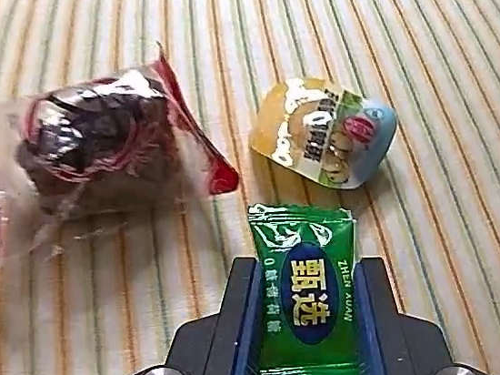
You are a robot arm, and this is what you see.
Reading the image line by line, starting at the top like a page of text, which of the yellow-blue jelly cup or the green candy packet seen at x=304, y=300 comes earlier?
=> the yellow-blue jelly cup
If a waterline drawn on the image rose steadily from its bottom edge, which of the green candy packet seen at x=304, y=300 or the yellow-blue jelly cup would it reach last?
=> the yellow-blue jelly cup
